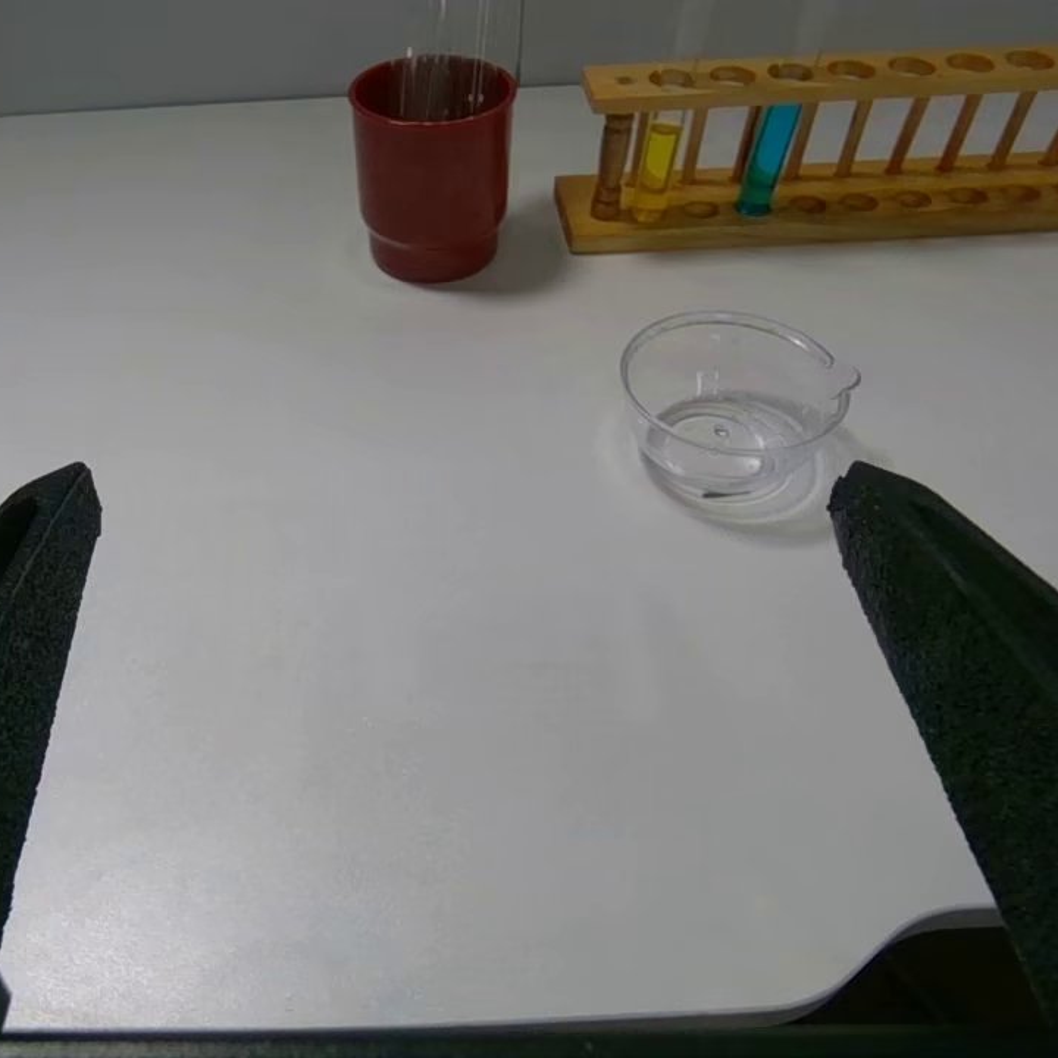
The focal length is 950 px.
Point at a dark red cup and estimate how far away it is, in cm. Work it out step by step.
Position in the image: (432, 159)
Endpoints: (357, 169), (507, 169)
Span in pixels = 507 − 357 = 150 px
Real span ≈ 7.3 cm
Distance from the camera = focal length × real span ÷ span in pixels = 950 × 7.3 ÷ 150 = 46.2 cm
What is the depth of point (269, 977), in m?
0.264
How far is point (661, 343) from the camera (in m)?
0.448
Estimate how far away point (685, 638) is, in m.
0.336
